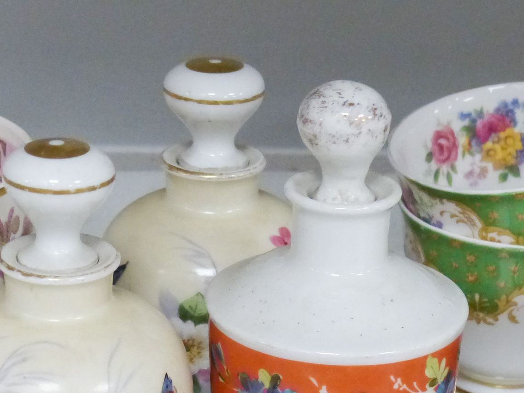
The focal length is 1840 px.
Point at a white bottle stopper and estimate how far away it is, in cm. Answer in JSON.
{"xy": [58, 199], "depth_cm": 55.6}
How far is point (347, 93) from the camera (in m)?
0.57
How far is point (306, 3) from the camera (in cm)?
86.8
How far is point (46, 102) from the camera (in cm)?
89.9
